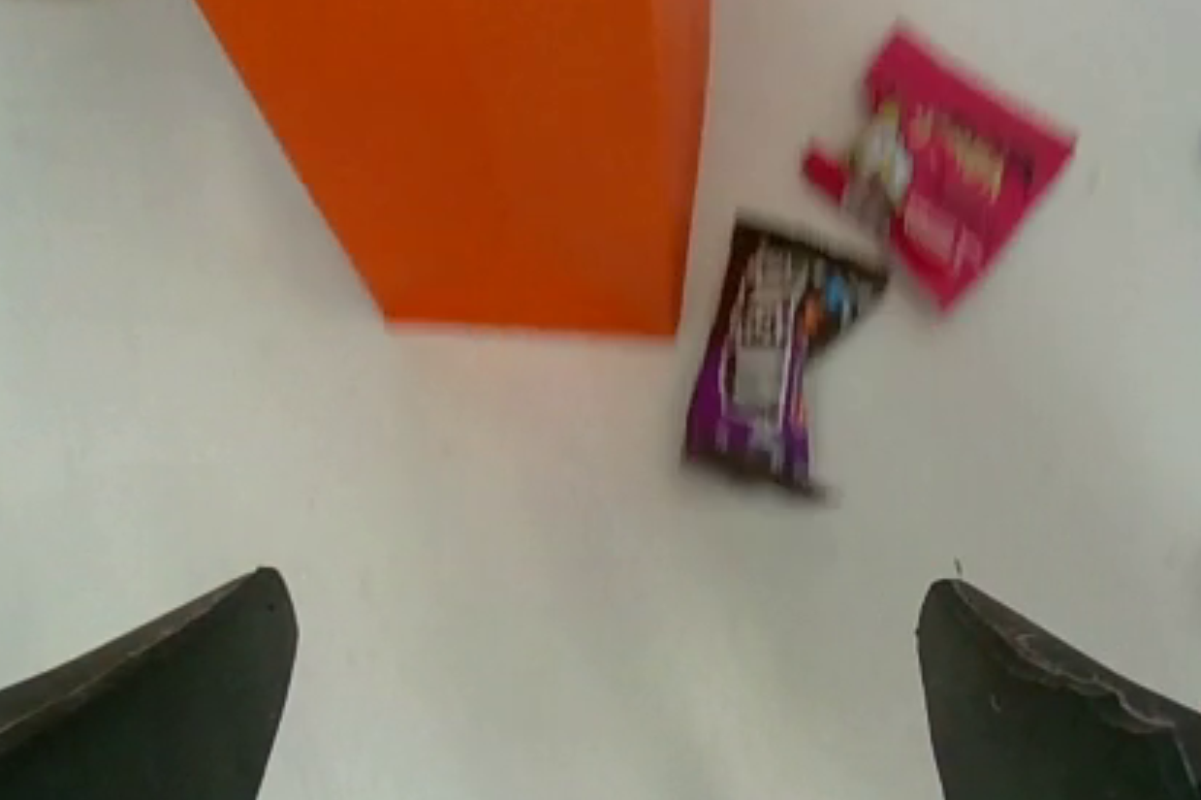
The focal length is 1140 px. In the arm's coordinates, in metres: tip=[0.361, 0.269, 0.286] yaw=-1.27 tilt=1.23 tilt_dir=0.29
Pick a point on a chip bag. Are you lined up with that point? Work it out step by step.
Chip bag: at (946, 170)
Spot straight below the gripper: (607, 782)
Offset right in the image ~ 0.130 m
Offset up in the image ~ 0.234 m
Image right, in the arm's axes = (cos(yaw), sin(yaw)) = (cos(-1.27), sin(-1.27)) = (0.296, -0.955)
Image up, in the arm's axes = (-sin(yaw), cos(yaw)) = (0.955, 0.296)
Move = offset right * image right + offset up * image up = 0.130 * (0.296, -0.955) + 0.234 * (0.955, 0.296) = (0.262, -0.055) m
Goal = tip + move = (0.361, 0.269) + (0.262, -0.055) = (0.623, 0.214) m
Length of the move = sqrt(0.262**2 + (-0.055)**2) = 0.268 m
Lined up (within 0.02 m)? 0.268 >= 0.02, so no
